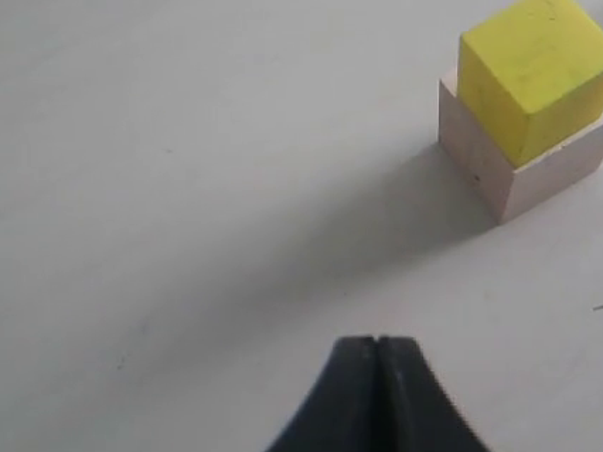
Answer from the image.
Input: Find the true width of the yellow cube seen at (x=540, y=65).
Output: 8 centimetres
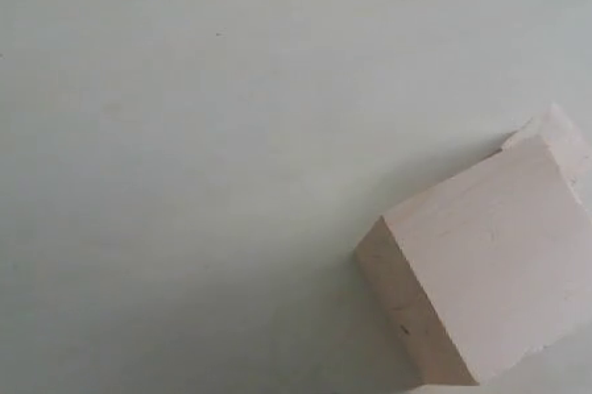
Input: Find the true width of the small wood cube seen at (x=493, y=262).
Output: 10 centimetres
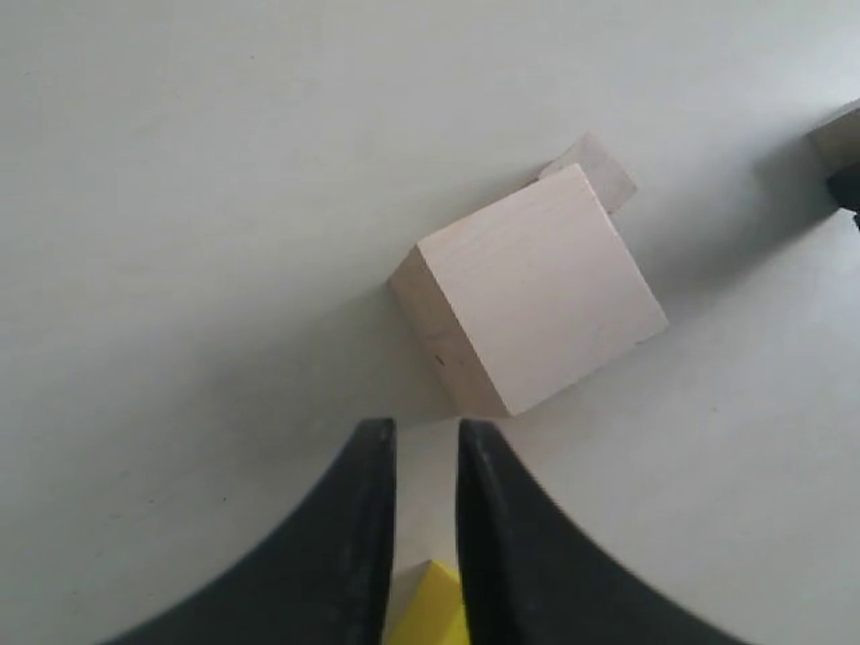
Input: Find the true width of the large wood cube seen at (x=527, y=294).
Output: 10 centimetres
